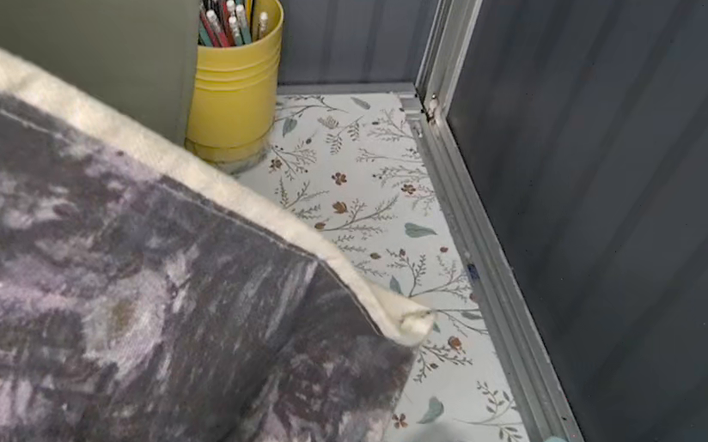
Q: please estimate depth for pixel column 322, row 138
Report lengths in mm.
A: 661 millimeters
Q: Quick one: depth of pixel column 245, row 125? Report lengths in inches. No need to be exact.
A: 22 inches
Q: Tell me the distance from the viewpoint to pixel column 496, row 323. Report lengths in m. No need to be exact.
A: 0.56 meters
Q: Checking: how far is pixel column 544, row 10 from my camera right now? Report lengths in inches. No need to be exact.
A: 22 inches
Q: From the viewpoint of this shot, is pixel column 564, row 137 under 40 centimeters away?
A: no
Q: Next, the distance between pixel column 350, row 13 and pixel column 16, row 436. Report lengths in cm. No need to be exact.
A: 60 centimeters
